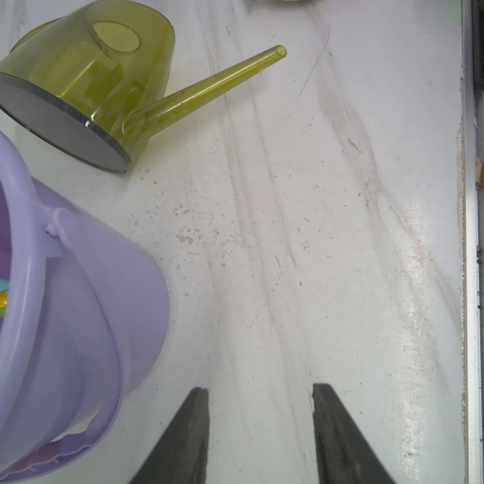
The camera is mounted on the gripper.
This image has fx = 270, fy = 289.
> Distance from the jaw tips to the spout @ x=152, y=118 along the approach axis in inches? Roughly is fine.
9 inches from the fingertips.
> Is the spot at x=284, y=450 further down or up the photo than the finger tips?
In the photo, the spot at x=284, y=450 appears further down.
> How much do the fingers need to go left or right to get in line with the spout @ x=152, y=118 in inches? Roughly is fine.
4 inches left, approximately.
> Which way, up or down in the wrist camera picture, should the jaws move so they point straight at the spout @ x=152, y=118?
Go up to aim at the spout @ x=152, y=118.
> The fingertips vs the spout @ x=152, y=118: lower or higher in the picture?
In the picture, the fingertips appear lower than the spout @ x=152, y=118.
